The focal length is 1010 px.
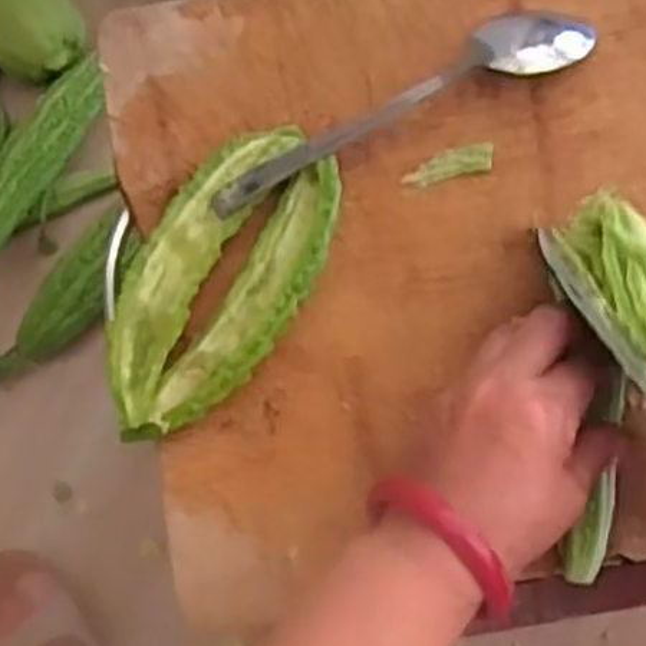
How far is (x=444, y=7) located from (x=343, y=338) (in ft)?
0.538

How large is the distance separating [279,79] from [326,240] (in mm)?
90

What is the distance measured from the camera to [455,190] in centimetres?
47.5

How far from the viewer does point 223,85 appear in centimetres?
49.4

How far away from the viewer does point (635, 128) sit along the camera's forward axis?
479mm

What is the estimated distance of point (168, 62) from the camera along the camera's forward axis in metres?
0.495

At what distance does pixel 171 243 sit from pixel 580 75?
20.8cm

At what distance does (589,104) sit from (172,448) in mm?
254

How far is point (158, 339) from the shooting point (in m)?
0.466

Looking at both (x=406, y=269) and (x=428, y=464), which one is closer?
(x=428, y=464)

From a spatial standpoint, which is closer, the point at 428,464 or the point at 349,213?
the point at 428,464

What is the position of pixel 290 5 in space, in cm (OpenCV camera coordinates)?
(-1.5, -15.1, 50.0)

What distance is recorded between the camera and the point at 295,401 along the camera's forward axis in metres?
0.469

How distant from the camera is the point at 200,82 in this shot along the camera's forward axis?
494 millimetres

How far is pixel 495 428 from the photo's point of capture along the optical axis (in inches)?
15.00

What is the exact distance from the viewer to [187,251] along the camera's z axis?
46.8 cm

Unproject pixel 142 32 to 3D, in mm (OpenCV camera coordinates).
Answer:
(-84, -136, 497)

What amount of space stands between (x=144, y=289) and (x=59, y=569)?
0.306 m

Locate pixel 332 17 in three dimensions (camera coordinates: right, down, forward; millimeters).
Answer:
(5, -144, 497)

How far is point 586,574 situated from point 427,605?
0.335 feet
